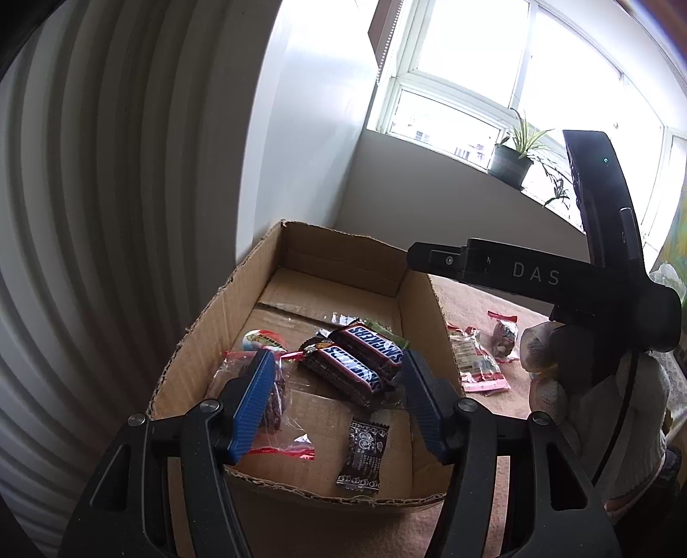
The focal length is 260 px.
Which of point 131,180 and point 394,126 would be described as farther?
point 394,126

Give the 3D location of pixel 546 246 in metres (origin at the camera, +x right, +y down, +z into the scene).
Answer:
(0.756, -0.142, 0.732)

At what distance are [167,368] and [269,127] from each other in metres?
0.192

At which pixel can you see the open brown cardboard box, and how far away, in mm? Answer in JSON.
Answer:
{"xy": [206, 326], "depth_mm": 151}

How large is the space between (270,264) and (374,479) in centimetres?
22.4

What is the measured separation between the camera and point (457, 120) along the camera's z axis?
120.1 cm

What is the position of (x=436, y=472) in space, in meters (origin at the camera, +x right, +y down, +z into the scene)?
(0.061, 0.116, 0.125)

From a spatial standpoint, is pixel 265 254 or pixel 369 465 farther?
pixel 265 254

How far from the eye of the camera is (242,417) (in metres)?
0.073

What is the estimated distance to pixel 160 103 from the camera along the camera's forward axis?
5.57 inches

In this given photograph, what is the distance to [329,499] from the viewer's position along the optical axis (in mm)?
81

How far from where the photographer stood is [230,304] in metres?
0.188

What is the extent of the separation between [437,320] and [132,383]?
0.374 metres

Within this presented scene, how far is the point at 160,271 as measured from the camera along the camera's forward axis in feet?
0.780

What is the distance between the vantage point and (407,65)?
3.445ft

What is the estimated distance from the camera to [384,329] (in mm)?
271

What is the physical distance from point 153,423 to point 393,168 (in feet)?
2.687

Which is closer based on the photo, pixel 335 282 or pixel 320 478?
pixel 320 478
